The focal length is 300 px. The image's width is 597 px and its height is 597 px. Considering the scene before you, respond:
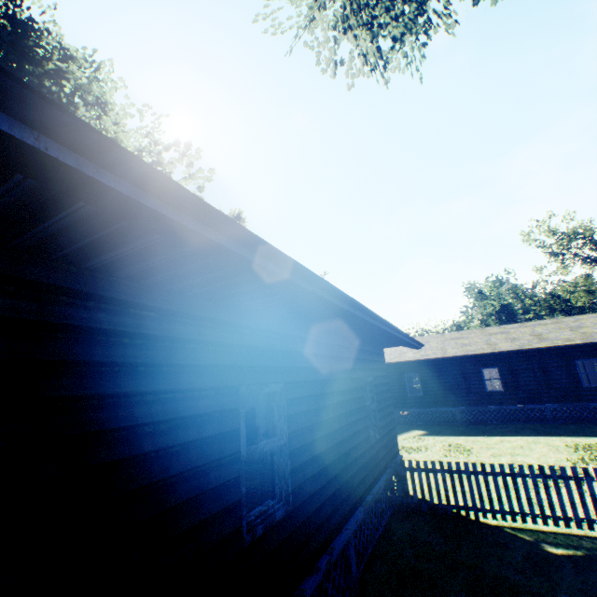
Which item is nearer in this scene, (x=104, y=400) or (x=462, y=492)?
(x=104, y=400)

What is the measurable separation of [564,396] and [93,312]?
24.4 m

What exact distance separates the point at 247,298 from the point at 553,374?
22801 mm

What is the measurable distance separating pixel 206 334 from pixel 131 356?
87cm

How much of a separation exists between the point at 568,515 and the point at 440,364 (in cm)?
1560

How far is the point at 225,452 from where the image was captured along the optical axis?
3.11 metres

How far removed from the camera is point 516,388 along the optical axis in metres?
19.2

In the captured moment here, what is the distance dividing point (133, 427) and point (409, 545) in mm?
6983

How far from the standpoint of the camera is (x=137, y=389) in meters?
2.41

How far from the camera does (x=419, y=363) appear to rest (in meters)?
22.2

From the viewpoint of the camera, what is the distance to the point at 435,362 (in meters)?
21.7

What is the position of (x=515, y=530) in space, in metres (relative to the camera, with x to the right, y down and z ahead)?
(4.85, 5.18, 6.67)

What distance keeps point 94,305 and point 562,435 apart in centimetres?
2062

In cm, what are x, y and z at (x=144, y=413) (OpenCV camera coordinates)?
(-125, 93, 242)

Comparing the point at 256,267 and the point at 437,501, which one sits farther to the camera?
the point at 437,501

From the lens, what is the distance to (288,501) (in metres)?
3.93

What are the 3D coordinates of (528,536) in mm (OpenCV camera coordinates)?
(4911, 5090, 6375)

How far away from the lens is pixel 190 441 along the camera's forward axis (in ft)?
9.05

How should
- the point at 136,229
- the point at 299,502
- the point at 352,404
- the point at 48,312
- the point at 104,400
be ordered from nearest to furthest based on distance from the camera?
the point at 136,229
the point at 48,312
the point at 104,400
the point at 299,502
the point at 352,404

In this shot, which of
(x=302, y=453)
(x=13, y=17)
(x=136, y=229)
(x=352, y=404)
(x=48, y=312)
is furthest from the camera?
(x=13, y=17)

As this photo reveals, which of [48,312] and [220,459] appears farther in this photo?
[220,459]

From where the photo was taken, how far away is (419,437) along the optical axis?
679 inches

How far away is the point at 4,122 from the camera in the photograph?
3.06 ft
